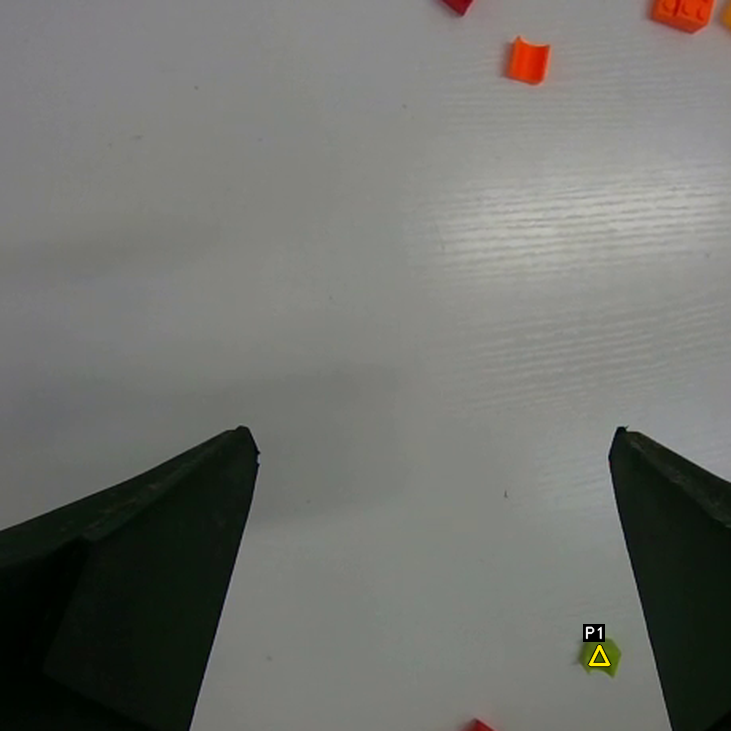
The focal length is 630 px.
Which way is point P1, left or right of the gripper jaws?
Point P1 is positioned to the gripper's right.
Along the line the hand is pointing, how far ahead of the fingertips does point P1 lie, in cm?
Depth-wise, along the approach, point P1 lies in front of the fingers by 1.7 cm.
